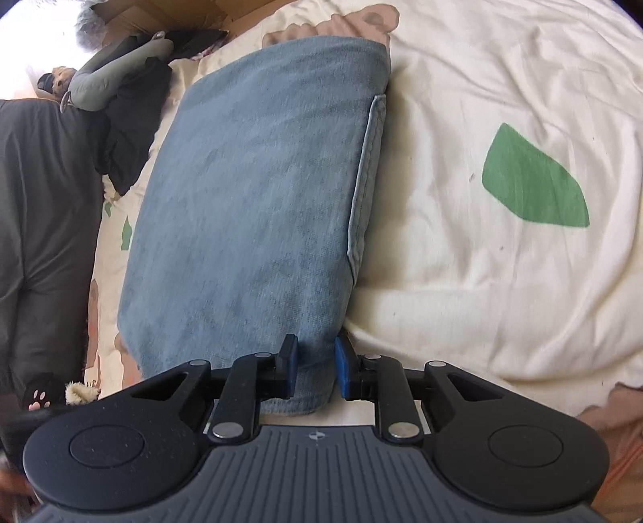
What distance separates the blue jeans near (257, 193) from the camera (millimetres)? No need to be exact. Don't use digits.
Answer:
one hundred ninety-three millimetres
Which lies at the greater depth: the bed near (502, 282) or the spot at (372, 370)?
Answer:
the bed near (502, 282)
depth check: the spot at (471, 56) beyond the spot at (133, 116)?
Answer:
no
